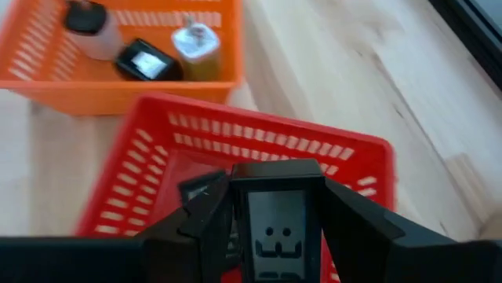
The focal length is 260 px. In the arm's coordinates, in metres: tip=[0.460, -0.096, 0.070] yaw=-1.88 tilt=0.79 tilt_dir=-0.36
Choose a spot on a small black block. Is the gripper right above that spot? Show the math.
Small black block: pixel (276, 216)
Spot straight below the gripper: (275, 186)
Offset right in the picture ≈ -0.002 m
Offset up in the picture ≈ -0.014 m
Picture right, in the arm's axes = (cos(yaw), sin(yaw)) = (cos(-1.88), sin(-1.88)) = (-0.304, -0.953)
Picture up, in the arm's axes = (-sin(yaw), cos(yaw)) = (0.953, -0.304)
Move = offset right * picture right + offset up * picture up = -0.002 * (-0.304, -0.953) + (-0.014) * (0.953, -0.304) = (-0.013, 0.006) m
Goal = tip + move = (0.460, -0.096) + (-0.013, 0.006) = (0.447, -0.090) m
Distance to move = sqrt((-0.013)^2 + 0.006^2) = 0.014 m
Lined up (within 0.02 m)? 0.014 < 0.02, so yes
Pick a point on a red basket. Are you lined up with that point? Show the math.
Red basket: pixel (236, 149)
Spot straight below the gripper: (275, 186)
Offset right in the picture ≈ -0.018 m
Offset up in the picture ≈ 0.043 m
Picture right, in the arm's axes = (cos(yaw), sin(yaw)) = (cos(-1.88), sin(-1.88)) = (-0.304, -0.953)
Picture up, in the arm's axes = (-sin(yaw), cos(yaw)) = (0.953, -0.304)
Move = offset right * picture right + offset up * picture up = -0.018 * (-0.304, -0.953) + 0.043 * (0.953, -0.304) = (0.046, 0.004) m
Goal = tip + move = (0.460, -0.096) + (0.046, 0.004) = (0.506, -0.092) m
Distance to move = sqrt(0.046^2 + 0.004^2) = 0.046 m
Lined up (within 0.02 m)? 0.046 >= 0.02, so no
